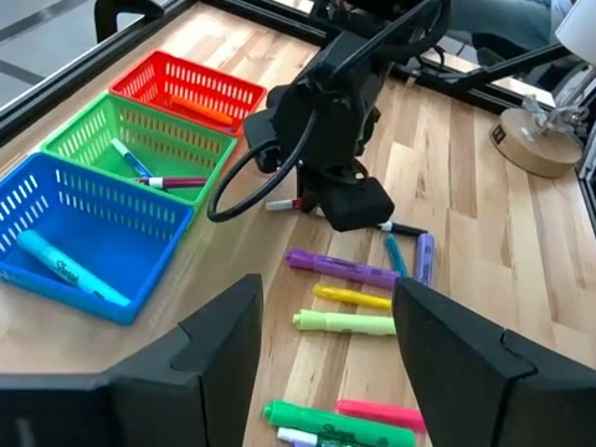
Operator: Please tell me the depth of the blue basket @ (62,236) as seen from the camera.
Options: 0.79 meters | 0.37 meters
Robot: 0.37 meters
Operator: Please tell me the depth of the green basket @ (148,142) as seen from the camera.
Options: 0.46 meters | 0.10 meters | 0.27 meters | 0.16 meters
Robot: 0.46 meters
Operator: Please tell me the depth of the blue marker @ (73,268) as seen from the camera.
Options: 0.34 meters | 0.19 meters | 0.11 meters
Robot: 0.34 meters
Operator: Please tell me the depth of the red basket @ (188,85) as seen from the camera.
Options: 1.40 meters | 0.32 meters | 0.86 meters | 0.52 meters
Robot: 0.52 meters
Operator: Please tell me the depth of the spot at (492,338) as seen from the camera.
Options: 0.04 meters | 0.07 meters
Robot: 0.07 meters
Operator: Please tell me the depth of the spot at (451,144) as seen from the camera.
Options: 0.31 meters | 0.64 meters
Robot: 0.64 meters
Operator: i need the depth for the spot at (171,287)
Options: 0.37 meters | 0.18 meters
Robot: 0.37 meters
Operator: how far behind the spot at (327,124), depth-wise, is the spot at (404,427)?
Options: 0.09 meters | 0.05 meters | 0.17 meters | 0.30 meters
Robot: 0.05 meters
